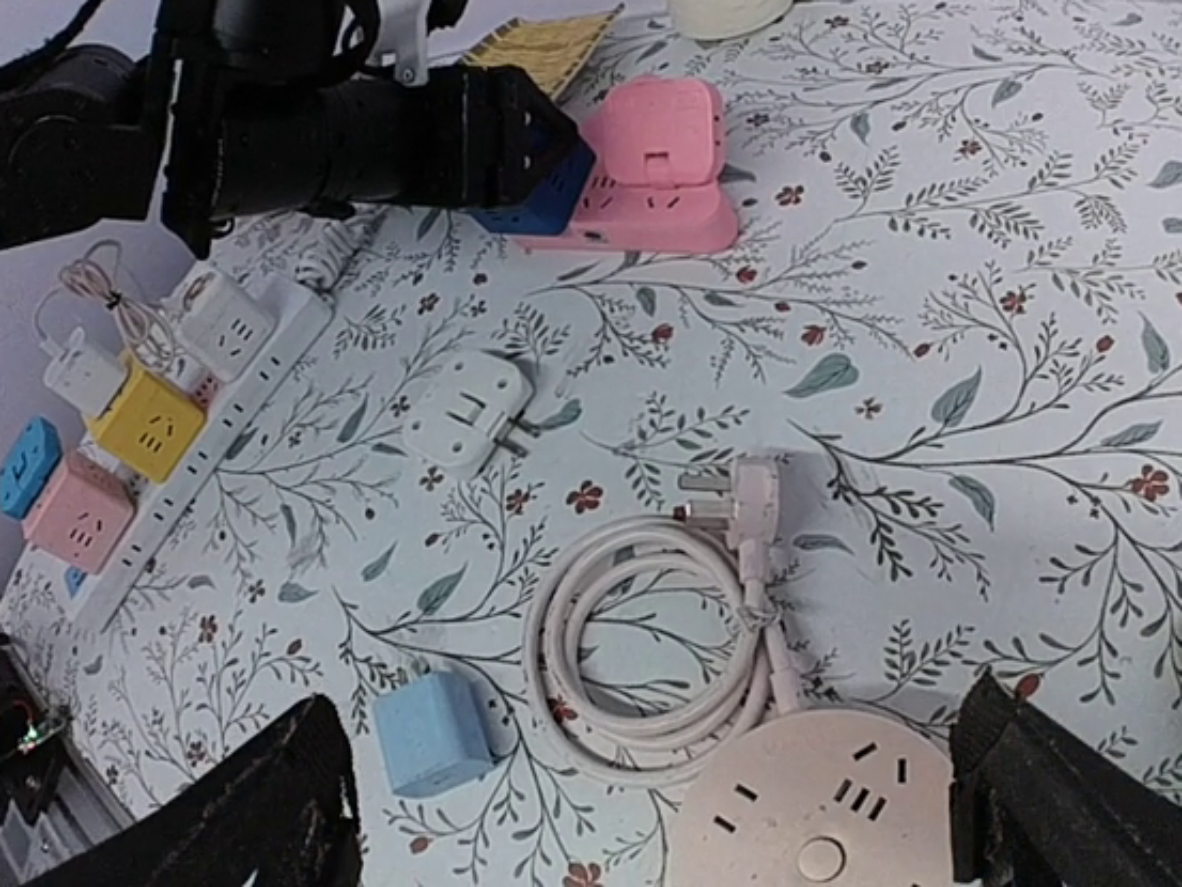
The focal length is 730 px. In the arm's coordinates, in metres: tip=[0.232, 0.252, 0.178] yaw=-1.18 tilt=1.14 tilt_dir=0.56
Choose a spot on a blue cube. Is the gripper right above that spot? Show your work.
Blue cube: at (432, 736)
Where the gripper would land: (810, 795)
Offset right in the image ≈ -0.144 m
Offset up in the image ≈ 0.029 m
Image right, in the arm's axes = (cos(yaw), sin(yaw)) = (cos(-1.18), sin(-1.18)) = (0.381, -0.925)
Image up, in the arm's axes = (-sin(yaw), cos(yaw)) = (0.925, 0.381)
Move = offset right × image right + offset up × image up = -0.144 × (0.381, -0.925) + 0.029 × (0.925, 0.381) = (-0.028, 0.144) m
New position = tip + move = (0.232, 0.252) + (-0.028, 0.144) = (0.204, 0.396) m
Length of the move = √((-0.028)² + 0.144²) = 0.147 m
Lined up (within 0.02 m)? 0.147 ≥ 0.02, so no
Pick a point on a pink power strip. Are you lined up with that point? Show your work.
Pink power strip: at (655, 197)
Where the gripper would land: (810, 795)
Offset right in the image ≈ -0.040 m
Offset up in the image ≈ 0.291 m
Image right, in the arm's axes = (cos(yaw), sin(yaw)) = (cos(-1.18), sin(-1.18)) = (0.381, -0.925)
Image up, in the arm's axes = (-sin(yaw), cos(yaw)) = (0.925, 0.381)
Move = offset right × image right + offset up × image up = -0.040 × (0.381, -0.925) + 0.291 × (0.925, 0.381) = (0.254, 0.148) m
New position = tip + move = (0.232, 0.252) + (0.254, 0.148) = (0.486, 0.400) m
Length of the move = √(0.254² + 0.148²) = 0.294 m
Lined up (within 0.02 m)? 0.294 ≥ 0.02, so no
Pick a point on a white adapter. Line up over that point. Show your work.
White adapter: at (223, 325)
Where the gripper would land: (810, 795)
Offset right in the image ≈ -0.327 m
Offset up in the image ≈ 0.271 m
Image right, in the arm's axes = (cos(yaw), sin(yaw)) = (cos(-1.18), sin(-1.18)) = (0.381, -0.925)
Image up, in the arm's axes = (-sin(yaw), cos(yaw)) = (0.925, 0.381)
Move = offset right × image right + offset up × image up = -0.327 × (0.381, -0.925) + 0.271 × (0.925, 0.381) = (0.126, 0.406) m
New position = tip + move = (0.232, 0.252) + (0.126, 0.406) = (0.358, 0.658) m
Length of the move = √(0.126² + 0.406²) = 0.425 m
Lined up to begin with (within 0.02 m)? 0.425 ≥ 0.02, so no
